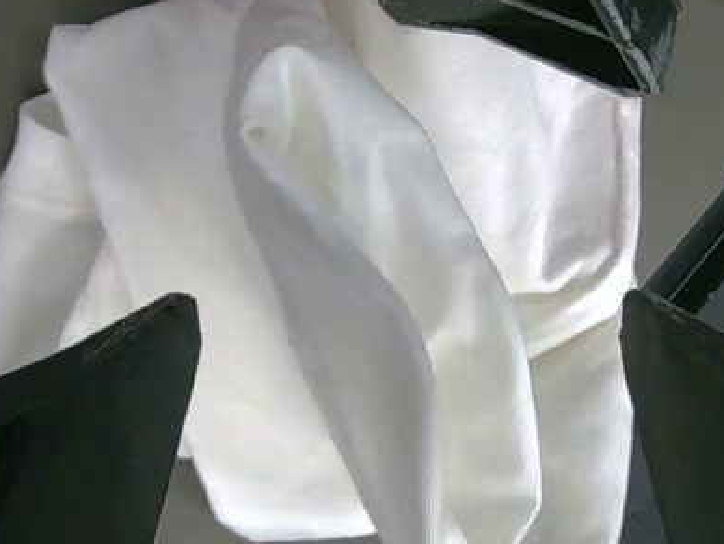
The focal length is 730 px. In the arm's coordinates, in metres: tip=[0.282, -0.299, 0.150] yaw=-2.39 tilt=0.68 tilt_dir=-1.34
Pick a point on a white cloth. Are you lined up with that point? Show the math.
White cloth: at (389, 207)
Spot straight below the gripper: (398, 302)
Gap right in the image ≈ 0.005 m
Gap up in the image ≈ 0.014 m
Image right, in the arm's axes = (cos(yaw), sin(yaw)) = (cos(-2.39), sin(-2.39)) = (-0.731, -0.683)
Image up, in the arm's axes = (-sin(yaw), cos(yaw)) = (0.683, -0.731)
Move = gap right · image right + gap up · image up = 0.005 · (-0.731, -0.683) + 0.014 · (0.683, -0.731) = (0.006, -0.014) m
Goal = tip + move = (0.282, -0.299) + (0.006, -0.014) = (0.288, -0.313) m
Distance to move = √(0.006² + (-0.014)²) = 0.015 m
Lined up (within 0.02 m)? 0.015 < 0.02, so yes
